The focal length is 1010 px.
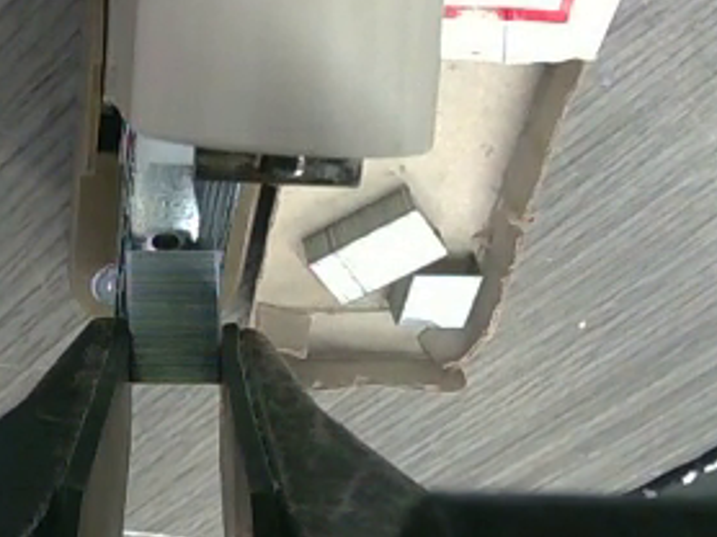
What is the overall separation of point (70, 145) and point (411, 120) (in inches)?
3.53

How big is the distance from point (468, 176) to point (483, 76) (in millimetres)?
19

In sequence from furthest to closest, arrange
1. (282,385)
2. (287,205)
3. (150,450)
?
(150,450)
(287,205)
(282,385)

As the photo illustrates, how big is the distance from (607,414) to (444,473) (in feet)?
0.115

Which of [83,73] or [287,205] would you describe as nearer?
[83,73]

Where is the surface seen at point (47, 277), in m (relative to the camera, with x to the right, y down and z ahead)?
(-0.051, 0.002, 0.161)

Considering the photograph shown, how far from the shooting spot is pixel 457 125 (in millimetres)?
156

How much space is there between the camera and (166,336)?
13.4 centimetres

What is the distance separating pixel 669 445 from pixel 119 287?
0.136 m

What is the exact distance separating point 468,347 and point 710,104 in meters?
0.054

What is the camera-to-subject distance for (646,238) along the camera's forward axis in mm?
183

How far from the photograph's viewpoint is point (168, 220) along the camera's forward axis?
0.134 meters

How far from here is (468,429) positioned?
0.698ft

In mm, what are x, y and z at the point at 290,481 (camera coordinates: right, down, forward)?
(-6, 18, 88)

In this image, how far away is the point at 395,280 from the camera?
0.176 m

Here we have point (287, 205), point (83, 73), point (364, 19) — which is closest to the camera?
point (364, 19)

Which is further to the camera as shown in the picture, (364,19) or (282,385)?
(282,385)

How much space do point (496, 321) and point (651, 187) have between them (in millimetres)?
33

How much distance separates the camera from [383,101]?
0.066 metres

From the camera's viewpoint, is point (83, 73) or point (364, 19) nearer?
point (364, 19)

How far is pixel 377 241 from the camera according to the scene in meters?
0.163

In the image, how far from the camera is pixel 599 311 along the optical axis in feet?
0.637

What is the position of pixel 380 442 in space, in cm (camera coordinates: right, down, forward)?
(0.4, 3.5, 21.0)
